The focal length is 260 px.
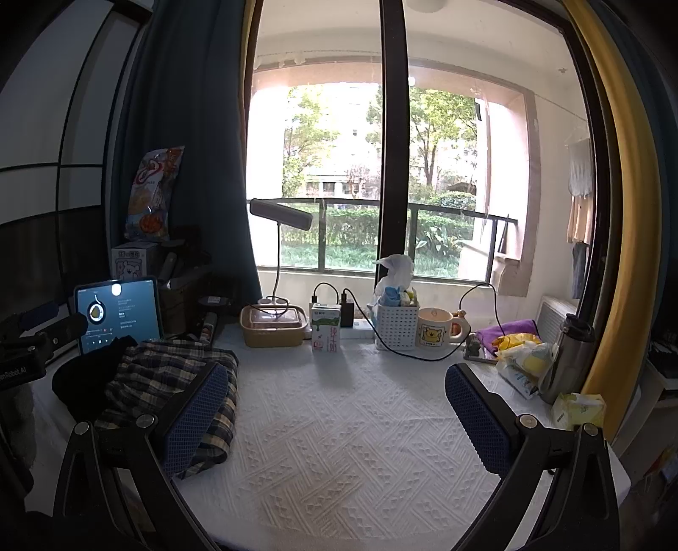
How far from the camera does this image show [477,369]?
0.52 meters

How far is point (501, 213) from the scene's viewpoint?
1953 millimetres

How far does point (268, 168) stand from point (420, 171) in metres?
1.25

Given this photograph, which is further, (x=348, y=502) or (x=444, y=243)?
(x=444, y=243)

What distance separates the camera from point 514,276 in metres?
1.90

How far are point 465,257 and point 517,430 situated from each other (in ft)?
7.81

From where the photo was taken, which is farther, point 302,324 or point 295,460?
point 302,324

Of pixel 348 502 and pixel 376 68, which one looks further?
pixel 376 68

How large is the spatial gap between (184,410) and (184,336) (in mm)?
581

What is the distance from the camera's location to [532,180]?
5.292 feet

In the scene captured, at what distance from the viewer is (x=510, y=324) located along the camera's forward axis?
2.087 ft

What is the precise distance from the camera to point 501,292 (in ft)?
6.46

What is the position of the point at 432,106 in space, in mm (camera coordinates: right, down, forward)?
(855, -1623, 1792)

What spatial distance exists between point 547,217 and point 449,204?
0.92 m

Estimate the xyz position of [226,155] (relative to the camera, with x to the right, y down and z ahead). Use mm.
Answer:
(-267, -323, 535)

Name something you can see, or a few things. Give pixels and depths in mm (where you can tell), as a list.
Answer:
- black cloth (81, 382)
- pants (170, 365): 383 mm

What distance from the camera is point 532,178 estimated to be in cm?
160.9

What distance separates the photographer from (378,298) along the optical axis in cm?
63.0
